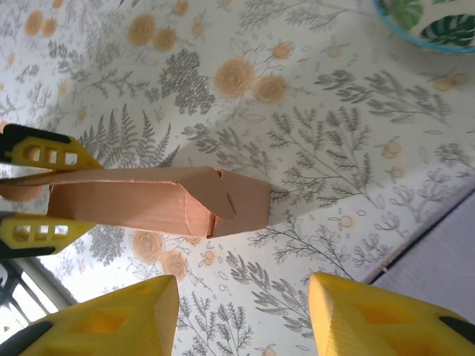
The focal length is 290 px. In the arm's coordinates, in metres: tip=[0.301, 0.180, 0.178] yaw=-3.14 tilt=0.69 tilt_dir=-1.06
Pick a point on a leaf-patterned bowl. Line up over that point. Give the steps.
Leaf-patterned bowl: pixel (436, 25)
Where the gripper would land: (314, 246)
Offset right in the image ~ 0.103 m
Offset up in the image ~ 0.167 m
Image right, in the arm's axes = (cos(yaw), sin(yaw)) = (cos(-3.14), sin(-3.14)) = (-1.000, -0.002)
Image up, in the arm's axes = (-sin(yaw), cos(yaw)) = (0.002, -1.000)
Move = offset right * image right + offset up * image up = 0.103 * (-1.000, -0.002) + 0.167 * (0.002, -1.000) = (-0.103, -0.167) m
Target = tip + move = (0.301, 0.180) + (-0.103, -0.167) = (0.198, 0.013) m
Length of the move = sqrt((-0.103)**2 + (-0.167)**2) = 0.196 m
Lined up already (within 0.02 m)? 0.196 >= 0.02, so no
